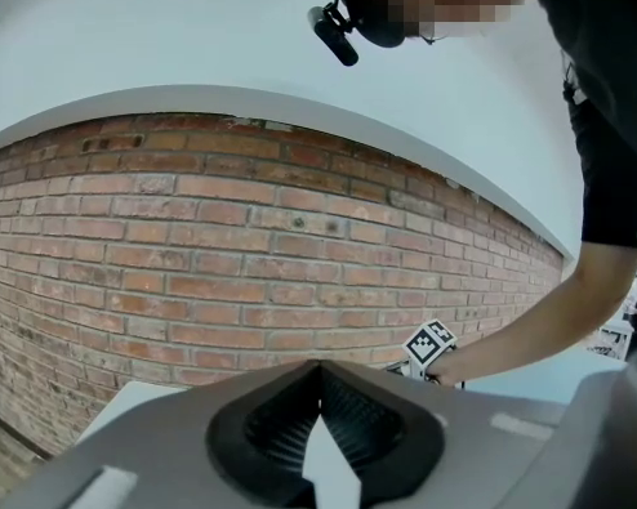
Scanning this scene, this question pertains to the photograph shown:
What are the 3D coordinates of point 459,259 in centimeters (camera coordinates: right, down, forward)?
(50.1, 1.2, 60.2)

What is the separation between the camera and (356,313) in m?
0.492

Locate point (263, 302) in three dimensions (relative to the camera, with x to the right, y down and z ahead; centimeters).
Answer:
(-12.8, 11.0, 43.4)

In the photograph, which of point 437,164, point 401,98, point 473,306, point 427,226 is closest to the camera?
point 401,98

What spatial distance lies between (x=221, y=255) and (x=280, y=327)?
21.6 centimetres

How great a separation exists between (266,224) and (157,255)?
26.0cm

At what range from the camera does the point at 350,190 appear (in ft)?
1.606

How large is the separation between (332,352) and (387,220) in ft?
1.269

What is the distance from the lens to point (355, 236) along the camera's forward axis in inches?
19.38

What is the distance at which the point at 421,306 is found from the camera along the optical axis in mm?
551

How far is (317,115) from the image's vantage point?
0.367 meters

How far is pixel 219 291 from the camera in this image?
1.332 ft

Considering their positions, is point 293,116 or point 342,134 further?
point 342,134

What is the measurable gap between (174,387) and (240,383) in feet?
1.720

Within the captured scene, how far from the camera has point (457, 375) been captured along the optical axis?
273 mm

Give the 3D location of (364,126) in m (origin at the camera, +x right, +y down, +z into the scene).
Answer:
(0.099, -0.284, 0.387)

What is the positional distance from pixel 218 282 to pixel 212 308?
0.204 ft

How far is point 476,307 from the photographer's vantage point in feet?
2.089

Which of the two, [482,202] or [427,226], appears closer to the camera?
[427,226]

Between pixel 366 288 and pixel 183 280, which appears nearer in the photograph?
pixel 183 280

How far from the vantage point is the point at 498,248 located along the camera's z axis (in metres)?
0.686

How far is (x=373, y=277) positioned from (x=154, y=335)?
0.572 meters

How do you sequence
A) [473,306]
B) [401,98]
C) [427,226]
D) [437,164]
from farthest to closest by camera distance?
[473,306] → [427,226] → [437,164] → [401,98]
